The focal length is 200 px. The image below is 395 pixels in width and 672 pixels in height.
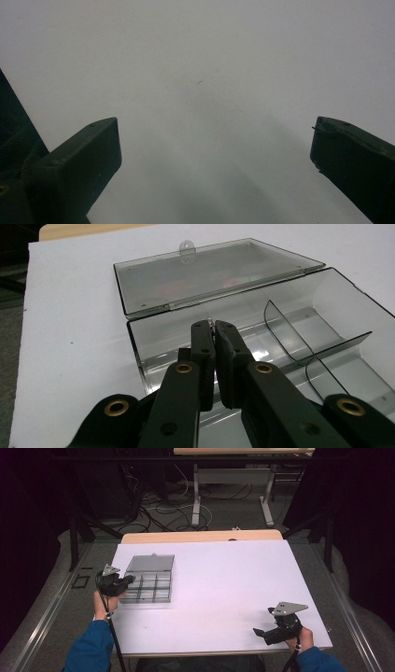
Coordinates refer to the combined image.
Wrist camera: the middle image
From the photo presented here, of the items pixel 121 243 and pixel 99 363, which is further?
pixel 121 243

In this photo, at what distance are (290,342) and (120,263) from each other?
202 millimetres

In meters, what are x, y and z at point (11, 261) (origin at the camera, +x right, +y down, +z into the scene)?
(-1.123, -0.449, 1.214)

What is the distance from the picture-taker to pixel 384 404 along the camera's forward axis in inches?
6.17

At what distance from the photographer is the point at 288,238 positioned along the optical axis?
28.9 centimetres

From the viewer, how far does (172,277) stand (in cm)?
22.2

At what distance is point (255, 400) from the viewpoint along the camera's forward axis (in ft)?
0.219

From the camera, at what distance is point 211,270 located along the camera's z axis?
0.771 feet

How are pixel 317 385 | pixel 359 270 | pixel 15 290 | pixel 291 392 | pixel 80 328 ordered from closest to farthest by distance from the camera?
pixel 291 392
pixel 317 385
pixel 80 328
pixel 359 270
pixel 15 290

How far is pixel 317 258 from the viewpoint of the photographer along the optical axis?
0.869 ft

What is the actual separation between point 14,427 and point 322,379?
0.228 m

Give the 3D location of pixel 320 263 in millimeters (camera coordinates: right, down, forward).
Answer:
(114, -68, 188)

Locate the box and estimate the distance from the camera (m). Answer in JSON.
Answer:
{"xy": [261, 340], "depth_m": 0.185}

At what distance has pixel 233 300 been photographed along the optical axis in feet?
0.649

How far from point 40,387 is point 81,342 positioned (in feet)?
0.147

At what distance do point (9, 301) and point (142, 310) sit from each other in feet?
4.237

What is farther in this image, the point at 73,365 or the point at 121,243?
the point at 121,243

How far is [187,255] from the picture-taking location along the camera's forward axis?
0.253m
